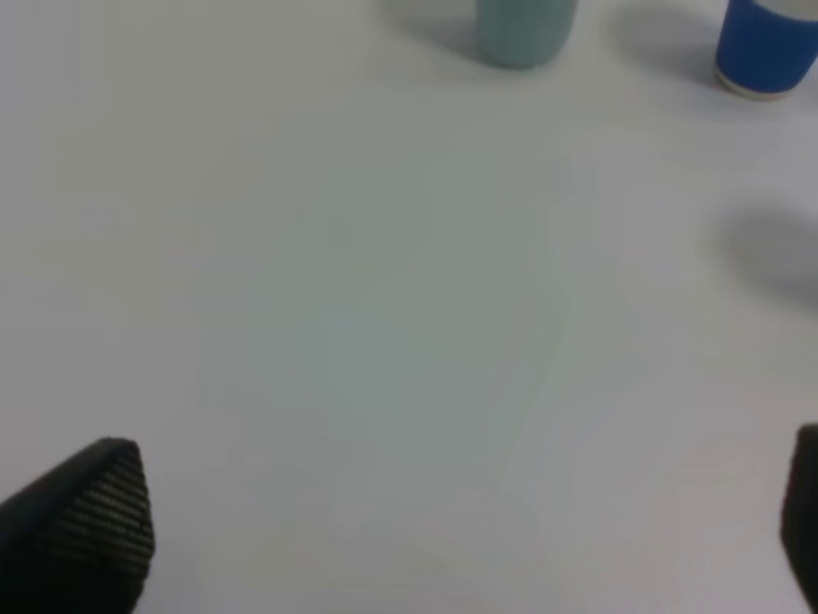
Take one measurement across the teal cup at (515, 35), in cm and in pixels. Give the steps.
Real size ≈ 5.4 cm
Edges: (474, 35), (568, 35)
Size in pixels = 568 - 474 = 94 px
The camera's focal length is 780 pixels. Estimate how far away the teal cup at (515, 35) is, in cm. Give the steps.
Distance from the camera = focal length · real size / size in pixels = 780 · 5.4 / 94 = 44.8 cm
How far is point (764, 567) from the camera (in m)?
0.28
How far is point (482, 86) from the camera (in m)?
0.47
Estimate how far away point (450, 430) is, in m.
0.32
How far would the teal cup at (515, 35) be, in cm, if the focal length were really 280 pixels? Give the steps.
Distance from the camera = focal length · real size / size in pixels = 280 · 5.4 / 94 = 16.1 cm
